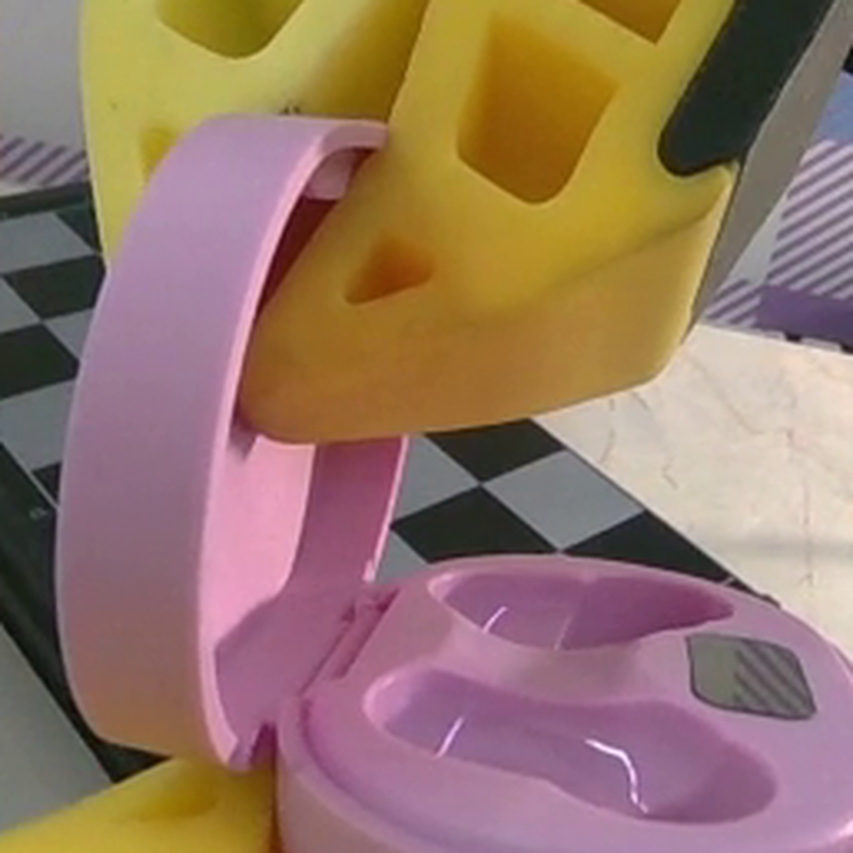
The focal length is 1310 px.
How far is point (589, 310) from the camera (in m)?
0.09
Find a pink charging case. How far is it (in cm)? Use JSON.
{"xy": [595, 818], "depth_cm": 6.4}
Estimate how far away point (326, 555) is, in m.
0.11
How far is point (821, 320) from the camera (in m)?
0.73
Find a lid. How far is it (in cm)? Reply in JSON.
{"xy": [197, 599], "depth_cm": 6.4}
